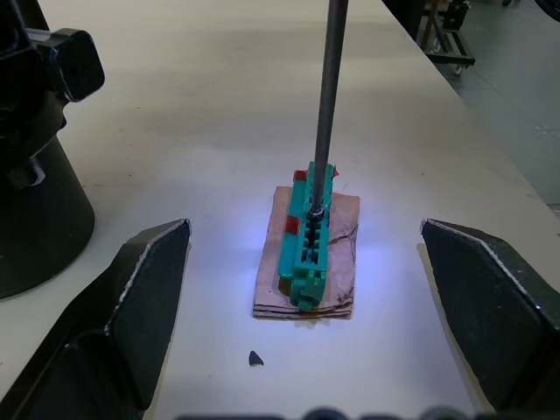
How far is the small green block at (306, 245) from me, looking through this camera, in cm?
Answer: 9.3 cm
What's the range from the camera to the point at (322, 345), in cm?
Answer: 8.8 cm
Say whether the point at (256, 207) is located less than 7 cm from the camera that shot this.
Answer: nope
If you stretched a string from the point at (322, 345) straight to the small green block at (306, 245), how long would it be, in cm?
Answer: 2.6 cm
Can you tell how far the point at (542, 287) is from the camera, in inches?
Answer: 2.5 in
